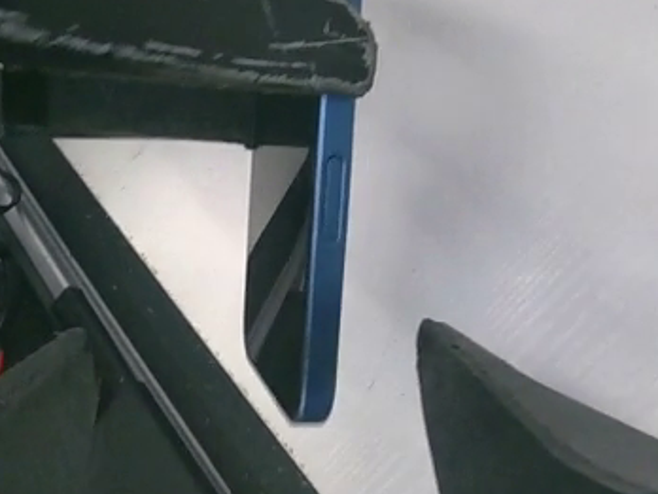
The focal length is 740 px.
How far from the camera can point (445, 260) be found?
26.8 centimetres

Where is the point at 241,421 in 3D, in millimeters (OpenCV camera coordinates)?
(-35, 69, 289)

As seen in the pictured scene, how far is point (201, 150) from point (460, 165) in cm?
12.3

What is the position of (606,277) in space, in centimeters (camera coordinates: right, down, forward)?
(8.7, 1.0, 24.2)

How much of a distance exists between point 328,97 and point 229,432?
7.16 inches

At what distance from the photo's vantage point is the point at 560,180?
257 mm

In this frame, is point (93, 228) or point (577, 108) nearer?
point (577, 108)

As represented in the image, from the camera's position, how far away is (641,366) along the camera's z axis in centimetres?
23.1

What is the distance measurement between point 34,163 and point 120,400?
151 mm

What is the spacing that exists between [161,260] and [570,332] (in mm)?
176

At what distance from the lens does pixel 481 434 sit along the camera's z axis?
10.9 cm

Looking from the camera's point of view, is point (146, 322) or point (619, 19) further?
point (146, 322)

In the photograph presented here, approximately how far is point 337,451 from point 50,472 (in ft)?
0.545

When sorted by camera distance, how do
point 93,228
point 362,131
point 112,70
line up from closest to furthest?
point 112,70
point 362,131
point 93,228

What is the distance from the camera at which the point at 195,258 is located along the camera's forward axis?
319 mm

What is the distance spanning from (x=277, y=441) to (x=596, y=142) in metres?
0.156

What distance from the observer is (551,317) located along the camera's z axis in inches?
9.70

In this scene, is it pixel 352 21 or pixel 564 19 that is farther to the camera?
pixel 564 19

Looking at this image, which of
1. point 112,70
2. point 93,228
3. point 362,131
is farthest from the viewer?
point 93,228

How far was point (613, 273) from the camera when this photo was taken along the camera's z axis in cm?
24.2

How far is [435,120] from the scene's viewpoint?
28.5cm

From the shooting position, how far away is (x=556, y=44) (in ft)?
0.888

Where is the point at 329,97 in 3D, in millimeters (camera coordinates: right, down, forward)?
(0, -29, 145)
